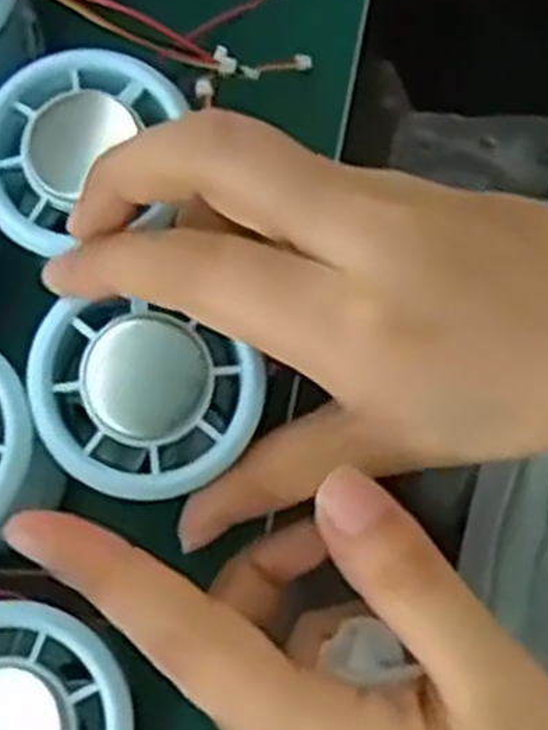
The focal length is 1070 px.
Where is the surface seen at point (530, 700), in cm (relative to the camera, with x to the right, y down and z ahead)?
(5.5, 7.2, 23.9)

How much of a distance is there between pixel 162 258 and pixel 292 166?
0.116ft

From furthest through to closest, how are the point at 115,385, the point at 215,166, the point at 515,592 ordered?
the point at 515,592, the point at 115,385, the point at 215,166

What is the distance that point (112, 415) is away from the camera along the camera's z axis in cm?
25.6

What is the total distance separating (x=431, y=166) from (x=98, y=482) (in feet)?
0.94

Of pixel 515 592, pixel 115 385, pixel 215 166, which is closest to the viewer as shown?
pixel 215 166

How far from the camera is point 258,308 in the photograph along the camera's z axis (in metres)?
0.23

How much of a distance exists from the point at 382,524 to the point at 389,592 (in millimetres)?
15

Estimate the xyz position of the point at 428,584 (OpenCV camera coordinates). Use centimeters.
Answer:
(3.4, 4.9, 24.2)

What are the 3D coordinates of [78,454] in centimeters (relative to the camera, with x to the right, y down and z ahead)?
(-4.7, 2.1, 25.6)

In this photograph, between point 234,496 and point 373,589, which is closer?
point 373,589

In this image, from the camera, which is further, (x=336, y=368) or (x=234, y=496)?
(x=234, y=496)

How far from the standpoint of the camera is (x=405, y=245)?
0.23 metres

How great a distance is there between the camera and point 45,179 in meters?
0.27

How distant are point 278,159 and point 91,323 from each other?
66 mm

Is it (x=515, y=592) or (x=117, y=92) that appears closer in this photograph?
(x=117, y=92)

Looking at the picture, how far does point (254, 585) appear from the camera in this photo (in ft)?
0.96

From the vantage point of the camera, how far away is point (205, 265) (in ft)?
0.77

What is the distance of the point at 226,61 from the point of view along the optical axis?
297mm

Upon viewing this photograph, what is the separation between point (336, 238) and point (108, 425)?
0.07m

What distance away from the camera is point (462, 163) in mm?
487

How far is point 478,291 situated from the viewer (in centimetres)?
23.0

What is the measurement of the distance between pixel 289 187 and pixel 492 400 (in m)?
0.07
